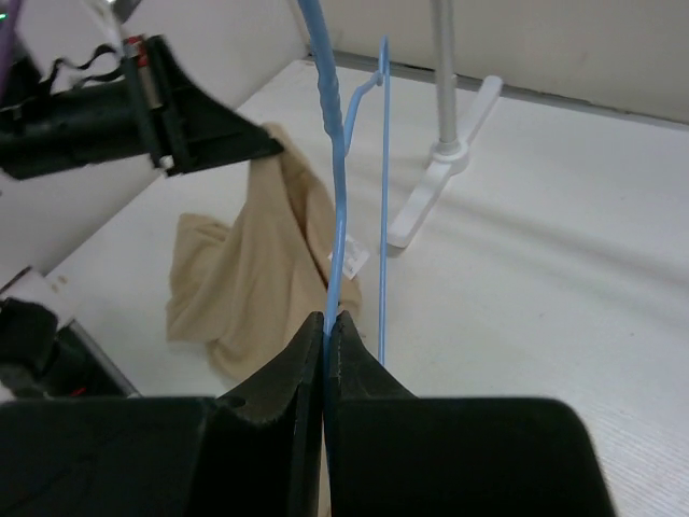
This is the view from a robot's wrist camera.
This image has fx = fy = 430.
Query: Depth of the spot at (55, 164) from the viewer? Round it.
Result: Roughly 0.32 m.
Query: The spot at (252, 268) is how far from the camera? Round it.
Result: About 0.40 m from the camera.
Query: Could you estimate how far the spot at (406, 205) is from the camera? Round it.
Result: Somewhere near 0.59 m.
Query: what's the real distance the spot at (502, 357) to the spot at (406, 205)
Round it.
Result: Approximately 0.24 m.
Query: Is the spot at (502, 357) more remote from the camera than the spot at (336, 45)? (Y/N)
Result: N
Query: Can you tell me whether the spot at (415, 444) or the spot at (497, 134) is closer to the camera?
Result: I'd say the spot at (415, 444).
